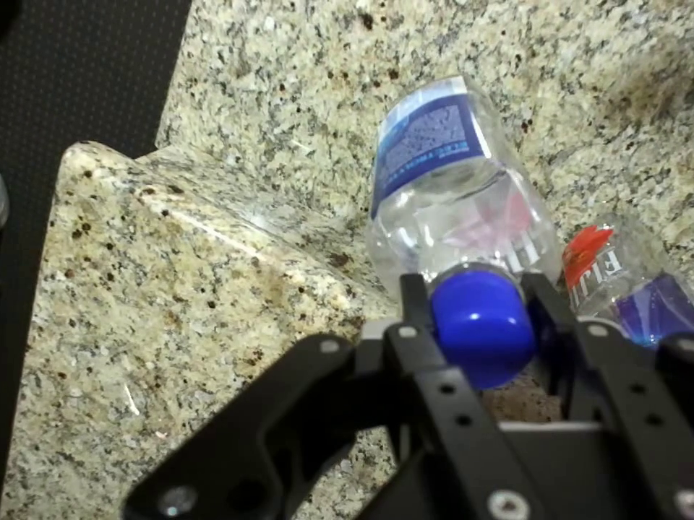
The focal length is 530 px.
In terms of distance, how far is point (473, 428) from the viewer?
8.6 centimetres

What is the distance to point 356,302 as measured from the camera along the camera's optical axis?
1.166 feet

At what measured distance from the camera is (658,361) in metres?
0.119

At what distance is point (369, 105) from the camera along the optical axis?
41.1cm

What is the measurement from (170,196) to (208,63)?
5.17 inches

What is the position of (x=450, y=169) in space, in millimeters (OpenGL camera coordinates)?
(39, 34, -198)

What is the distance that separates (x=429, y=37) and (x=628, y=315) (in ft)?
0.771

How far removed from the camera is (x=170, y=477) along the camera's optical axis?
85mm

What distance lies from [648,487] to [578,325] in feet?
0.208

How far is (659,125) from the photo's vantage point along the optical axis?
363mm

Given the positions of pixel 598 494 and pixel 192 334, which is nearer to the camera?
pixel 598 494

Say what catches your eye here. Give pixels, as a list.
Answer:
- clear bottle [431, 159]

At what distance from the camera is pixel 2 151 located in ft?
5.065

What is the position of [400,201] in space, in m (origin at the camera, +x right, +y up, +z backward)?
(0.021, 0.023, -0.203)

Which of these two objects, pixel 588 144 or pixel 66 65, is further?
pixel 66 65

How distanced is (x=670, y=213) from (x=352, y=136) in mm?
250

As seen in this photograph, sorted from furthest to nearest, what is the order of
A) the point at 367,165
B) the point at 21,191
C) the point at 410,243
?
the point at 21,191 → the point at 367,165 → the point at 410,243

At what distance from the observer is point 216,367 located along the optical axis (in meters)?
0.406
